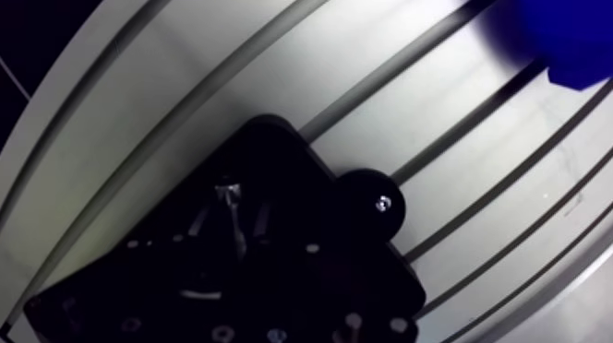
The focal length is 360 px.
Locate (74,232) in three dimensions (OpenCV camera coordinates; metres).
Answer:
(-0.152, 0.039, 0.192)

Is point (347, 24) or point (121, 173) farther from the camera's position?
point (121, 173)

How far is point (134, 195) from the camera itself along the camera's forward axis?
0.181 metres

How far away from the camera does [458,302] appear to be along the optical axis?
22.6cm

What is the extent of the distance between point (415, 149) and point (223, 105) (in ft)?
0.330

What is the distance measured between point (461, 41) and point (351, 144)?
0.264 ft

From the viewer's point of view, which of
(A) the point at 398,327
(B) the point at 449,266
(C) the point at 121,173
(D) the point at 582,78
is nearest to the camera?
(A) the point at 398,327

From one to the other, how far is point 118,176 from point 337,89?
13.0 centimetres

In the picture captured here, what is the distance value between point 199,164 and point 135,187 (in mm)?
42

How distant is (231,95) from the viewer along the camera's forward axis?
0.543ft

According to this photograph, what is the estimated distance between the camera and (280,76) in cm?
16.4

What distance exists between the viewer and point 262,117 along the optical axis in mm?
166

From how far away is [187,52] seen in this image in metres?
0.156

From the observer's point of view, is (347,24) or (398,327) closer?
(398,327)

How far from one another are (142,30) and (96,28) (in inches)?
1.08

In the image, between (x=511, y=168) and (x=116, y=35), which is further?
(x=511, y=168)

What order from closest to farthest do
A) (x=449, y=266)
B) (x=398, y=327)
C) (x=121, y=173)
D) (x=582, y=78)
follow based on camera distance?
(x=398, y=327), (x=582, y=78), (x=121, y=173), (x=449, y=266)

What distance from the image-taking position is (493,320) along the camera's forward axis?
0.239 metres

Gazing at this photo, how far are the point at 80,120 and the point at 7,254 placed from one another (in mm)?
139

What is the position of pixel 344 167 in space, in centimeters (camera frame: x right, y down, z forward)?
(2.0, -0.2, 18.3)

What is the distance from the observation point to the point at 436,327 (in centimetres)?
23.4

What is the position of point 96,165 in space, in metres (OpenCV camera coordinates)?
(-0.117, -0.004, 0.172)

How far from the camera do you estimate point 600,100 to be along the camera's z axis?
0.583 ft
